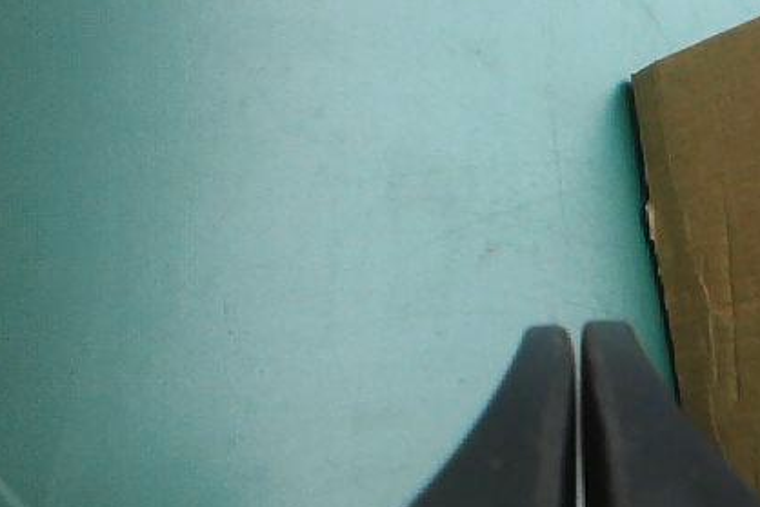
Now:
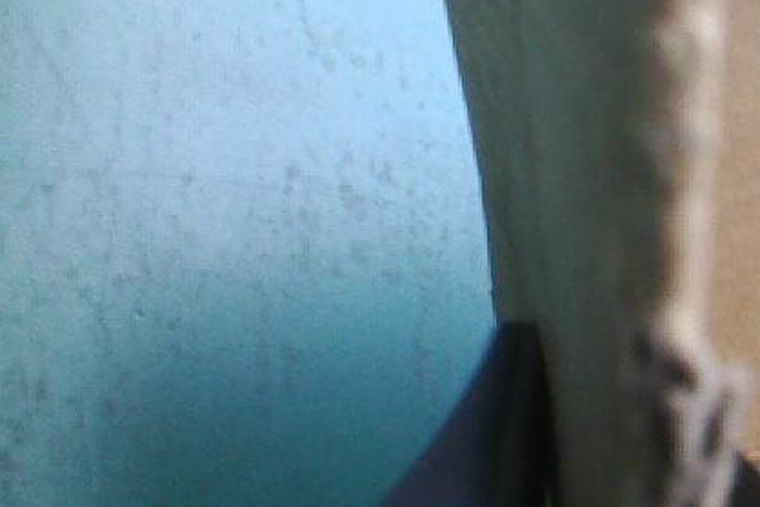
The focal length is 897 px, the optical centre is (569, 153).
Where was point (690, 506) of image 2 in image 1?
on the gripper
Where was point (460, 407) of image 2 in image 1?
on the gripper
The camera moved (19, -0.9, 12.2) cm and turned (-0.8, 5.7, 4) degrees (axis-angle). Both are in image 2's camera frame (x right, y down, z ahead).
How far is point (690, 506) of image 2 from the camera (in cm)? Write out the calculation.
Same point in image 1: it moves with the camera, so can't triangulate
Estimated depth ~ 7.5 cm
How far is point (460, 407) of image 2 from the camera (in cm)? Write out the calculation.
Same point in image 1: it moves with the camera, so can't triangulate
Estimated depth ~ 9.3 cm
